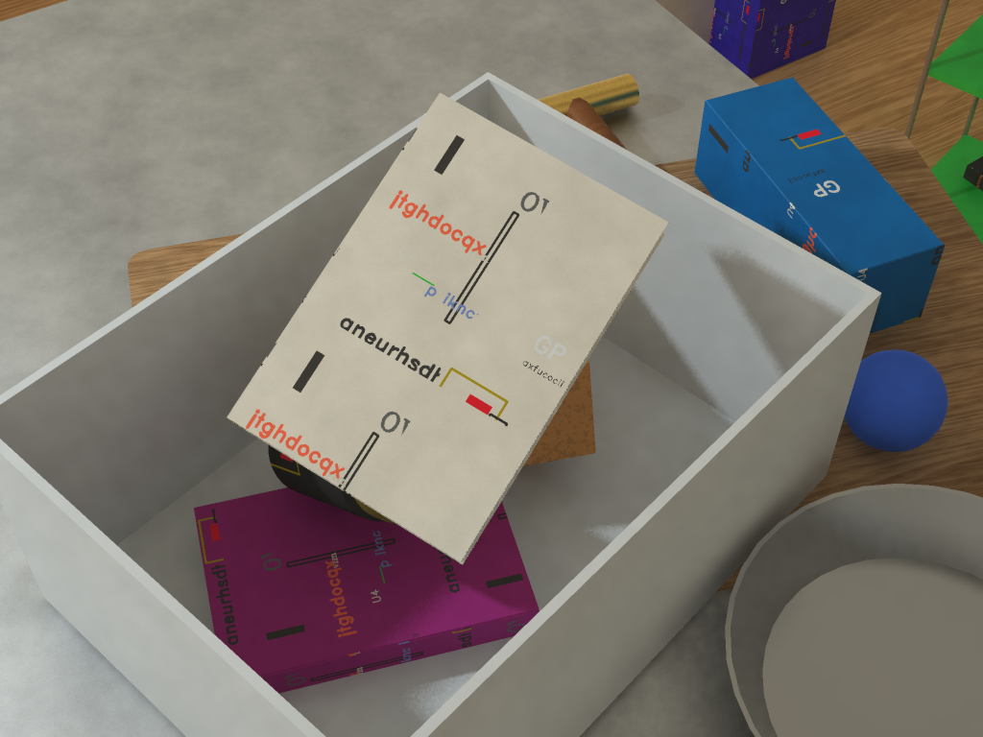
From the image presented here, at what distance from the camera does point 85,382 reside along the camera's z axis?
2.510 feet

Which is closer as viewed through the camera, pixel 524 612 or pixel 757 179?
pixel 524 612

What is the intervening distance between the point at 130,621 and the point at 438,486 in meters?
0.173

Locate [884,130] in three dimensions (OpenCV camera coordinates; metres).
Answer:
(0.323, -0.196, 1.140)

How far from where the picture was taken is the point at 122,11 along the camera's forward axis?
1.253 m

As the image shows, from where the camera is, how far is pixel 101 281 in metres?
1.027

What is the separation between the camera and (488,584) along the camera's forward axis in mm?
821

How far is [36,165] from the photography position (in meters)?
1.113

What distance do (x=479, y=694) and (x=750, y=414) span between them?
0.689ft

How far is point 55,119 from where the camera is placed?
45.35 inches

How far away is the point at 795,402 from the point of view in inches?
30.02

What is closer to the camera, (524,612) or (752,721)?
(752,721)

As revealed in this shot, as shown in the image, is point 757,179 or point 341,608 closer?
point 341,608

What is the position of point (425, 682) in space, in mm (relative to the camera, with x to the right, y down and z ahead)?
(-38, 182, 803)

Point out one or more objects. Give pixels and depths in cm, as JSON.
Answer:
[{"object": "book", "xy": [349, 588], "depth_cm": 81.9}]

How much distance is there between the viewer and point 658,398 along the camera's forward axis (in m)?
0.946

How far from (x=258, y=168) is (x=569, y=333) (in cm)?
45.5

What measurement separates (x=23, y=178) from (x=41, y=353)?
195 millimetres
